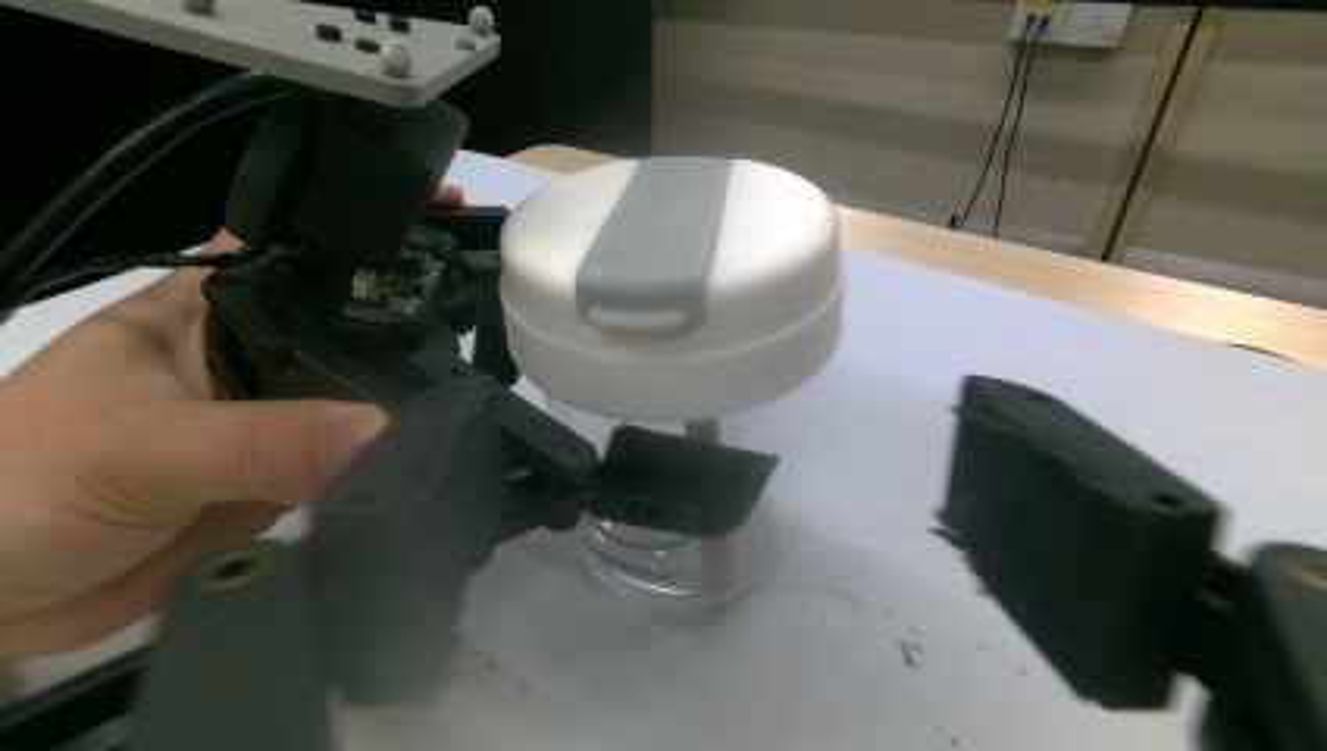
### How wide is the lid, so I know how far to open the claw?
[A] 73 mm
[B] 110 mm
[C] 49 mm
[A]

